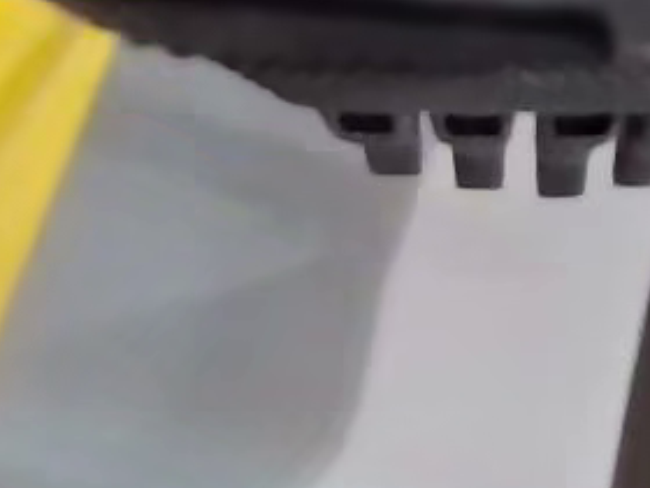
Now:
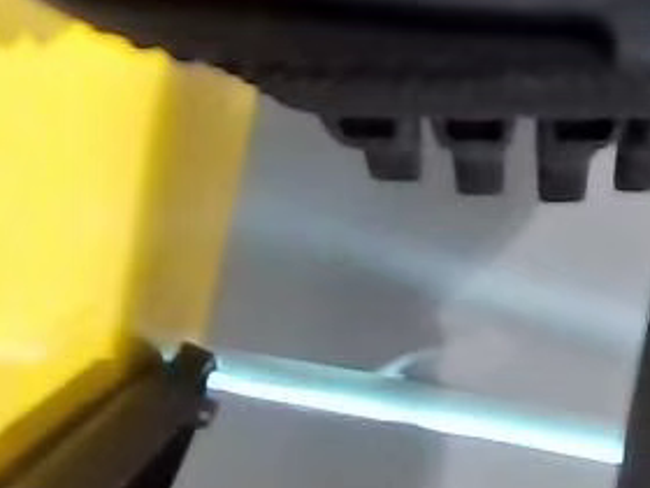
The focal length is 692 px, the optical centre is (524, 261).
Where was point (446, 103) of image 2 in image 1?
on the gripper
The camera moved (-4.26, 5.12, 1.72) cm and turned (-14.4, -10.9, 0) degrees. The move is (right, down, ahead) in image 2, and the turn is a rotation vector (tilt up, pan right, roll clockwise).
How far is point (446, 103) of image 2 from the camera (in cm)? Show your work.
Same point in image 1: it moves with the camera, so can't triangulate
Depth by eye ≈ 7.2 cm
